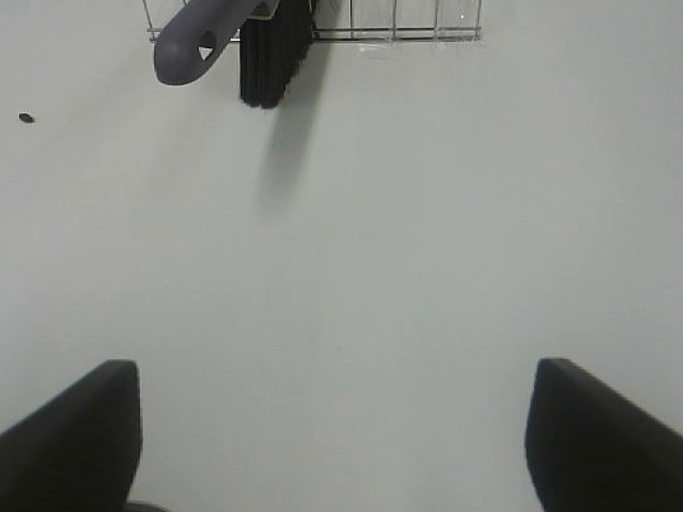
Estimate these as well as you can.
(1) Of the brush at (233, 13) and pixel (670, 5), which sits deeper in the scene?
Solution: pixel (670, 5)
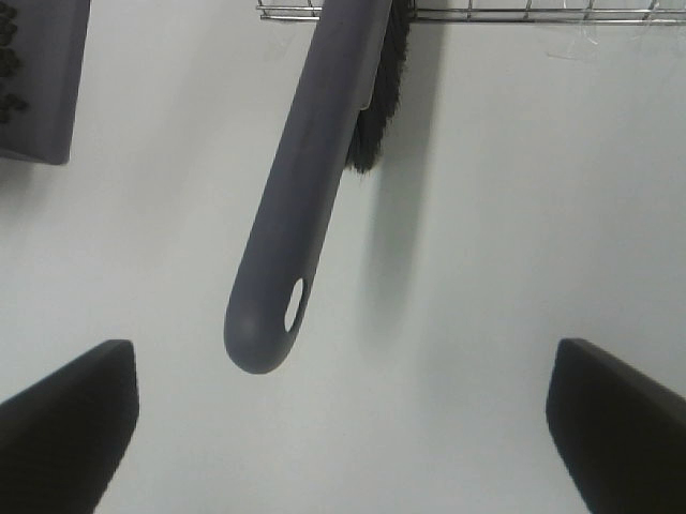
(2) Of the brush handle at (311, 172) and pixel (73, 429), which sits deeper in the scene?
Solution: brush handle at (311, 172)
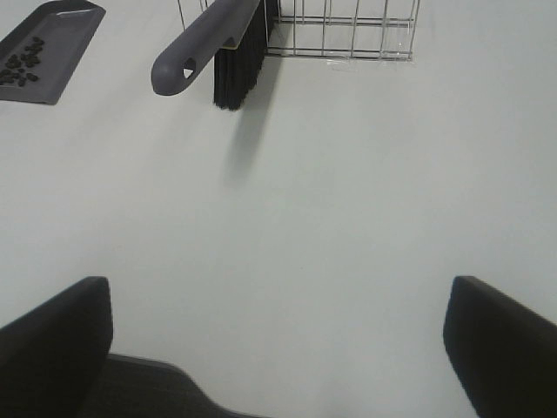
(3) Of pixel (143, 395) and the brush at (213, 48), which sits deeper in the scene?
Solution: brush at (213, 48)
